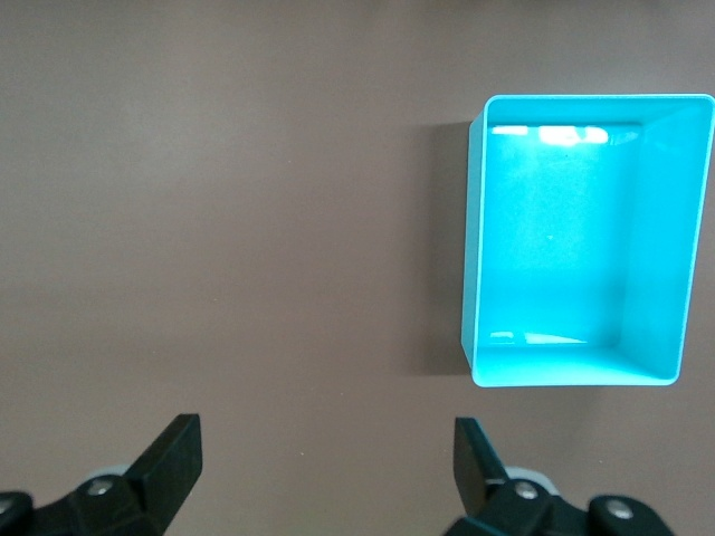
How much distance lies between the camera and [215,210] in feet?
1.846

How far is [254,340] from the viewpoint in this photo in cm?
59.3

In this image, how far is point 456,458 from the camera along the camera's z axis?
0.143 metres

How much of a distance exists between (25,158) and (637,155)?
785 millimetres

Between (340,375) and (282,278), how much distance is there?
15.7cm

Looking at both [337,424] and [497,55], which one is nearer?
[497,55]

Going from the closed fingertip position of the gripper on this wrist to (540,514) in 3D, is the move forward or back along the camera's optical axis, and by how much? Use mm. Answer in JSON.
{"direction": "back", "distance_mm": 68}

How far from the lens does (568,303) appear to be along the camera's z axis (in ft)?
1.902

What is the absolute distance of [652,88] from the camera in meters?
0.534

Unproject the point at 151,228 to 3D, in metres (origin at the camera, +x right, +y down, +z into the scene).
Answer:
(-0.275, -0.055, 0.567)

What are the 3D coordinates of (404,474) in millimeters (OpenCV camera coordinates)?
(65, 298, 627)

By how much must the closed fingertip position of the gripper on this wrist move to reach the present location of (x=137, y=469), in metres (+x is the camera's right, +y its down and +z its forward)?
(-0.049, -0.006, -0.049)

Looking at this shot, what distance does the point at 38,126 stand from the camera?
0.545 m

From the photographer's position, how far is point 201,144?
1.799 feet

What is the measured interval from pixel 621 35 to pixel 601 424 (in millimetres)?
517

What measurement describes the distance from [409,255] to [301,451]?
0.324 meters

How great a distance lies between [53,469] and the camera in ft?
2.063

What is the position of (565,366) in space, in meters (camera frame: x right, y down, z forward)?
(0.253, 0.119, 0.528)

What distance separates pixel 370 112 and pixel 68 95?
1.246 ft

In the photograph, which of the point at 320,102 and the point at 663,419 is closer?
the point at 320,102

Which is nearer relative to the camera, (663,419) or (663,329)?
(663,329)

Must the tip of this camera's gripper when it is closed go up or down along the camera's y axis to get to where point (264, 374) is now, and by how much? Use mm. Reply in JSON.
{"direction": "down", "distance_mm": 86}

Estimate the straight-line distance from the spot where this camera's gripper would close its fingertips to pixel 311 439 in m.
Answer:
0.494

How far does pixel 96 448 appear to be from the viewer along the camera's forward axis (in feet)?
2.043

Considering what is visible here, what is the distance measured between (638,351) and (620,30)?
399mm
